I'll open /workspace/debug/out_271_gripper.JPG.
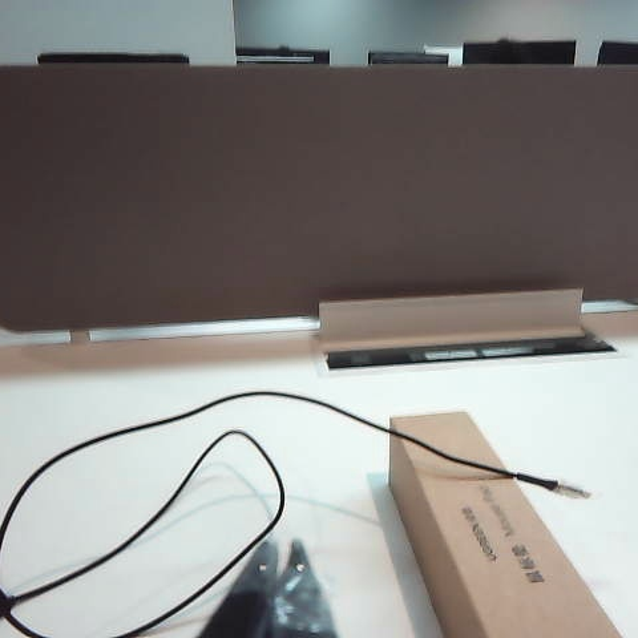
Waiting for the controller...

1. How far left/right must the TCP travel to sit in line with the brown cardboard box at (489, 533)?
right 3.8 inches
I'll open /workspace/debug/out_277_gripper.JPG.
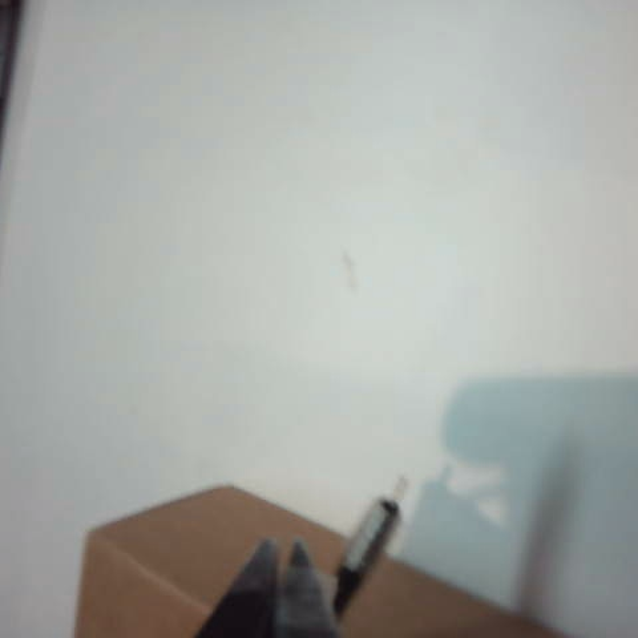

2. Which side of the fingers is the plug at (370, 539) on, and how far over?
right 0.6 inches
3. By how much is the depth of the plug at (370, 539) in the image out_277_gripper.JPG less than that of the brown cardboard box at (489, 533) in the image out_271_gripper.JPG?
8.6 inches
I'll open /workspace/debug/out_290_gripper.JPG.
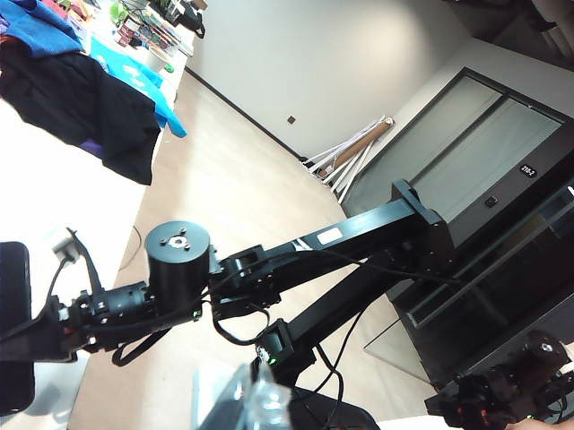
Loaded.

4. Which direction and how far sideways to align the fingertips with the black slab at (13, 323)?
left 10.9 inches
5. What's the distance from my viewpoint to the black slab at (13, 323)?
roughly 16.2 inches
